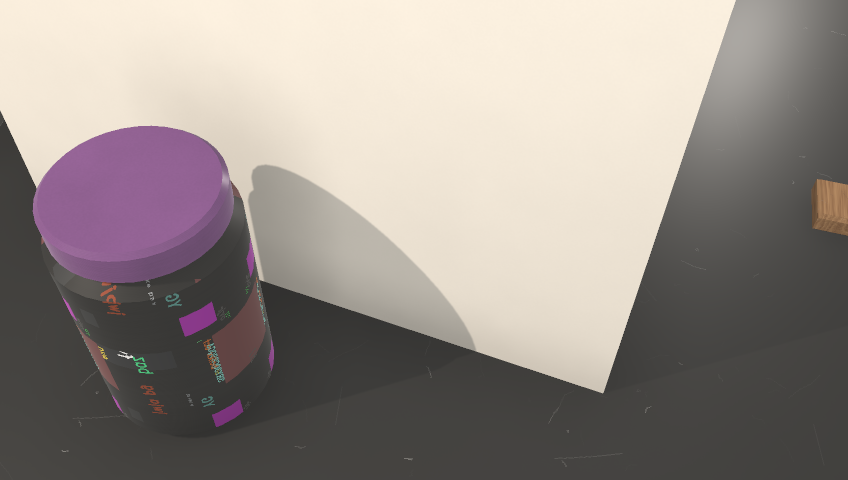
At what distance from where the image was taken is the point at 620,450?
354mm

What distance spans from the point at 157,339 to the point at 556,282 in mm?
152

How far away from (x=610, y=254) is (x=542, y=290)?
0.04m

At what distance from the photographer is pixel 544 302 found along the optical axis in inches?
13.48

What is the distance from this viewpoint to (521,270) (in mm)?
333

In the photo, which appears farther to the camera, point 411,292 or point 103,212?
point 411,292

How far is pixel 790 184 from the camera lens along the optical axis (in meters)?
0.46

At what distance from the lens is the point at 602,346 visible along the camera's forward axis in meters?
0.35

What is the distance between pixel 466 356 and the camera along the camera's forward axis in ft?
1.26

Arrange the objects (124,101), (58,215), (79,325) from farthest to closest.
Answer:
(124,101), (79,325), (58,215)

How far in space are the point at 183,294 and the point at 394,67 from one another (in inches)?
4.17

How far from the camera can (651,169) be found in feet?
0.90

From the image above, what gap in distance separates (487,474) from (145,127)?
0.635ft

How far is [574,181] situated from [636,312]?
136 mm

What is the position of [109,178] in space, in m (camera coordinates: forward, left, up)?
(0.291, 0.110, 0.021)

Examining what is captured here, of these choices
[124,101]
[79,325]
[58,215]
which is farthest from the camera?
[124,101]

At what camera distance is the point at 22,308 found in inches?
15.67

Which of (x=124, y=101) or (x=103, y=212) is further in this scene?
(x=124, y=101)

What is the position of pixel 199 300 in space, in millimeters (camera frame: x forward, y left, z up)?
(293, 79, -21)

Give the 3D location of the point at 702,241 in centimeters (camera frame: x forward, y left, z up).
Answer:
(43.4, -14.5, -0.1)

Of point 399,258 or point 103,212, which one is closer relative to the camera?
point 103,212

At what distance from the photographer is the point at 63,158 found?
29.8 cm

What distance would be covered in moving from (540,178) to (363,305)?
0.13 metres
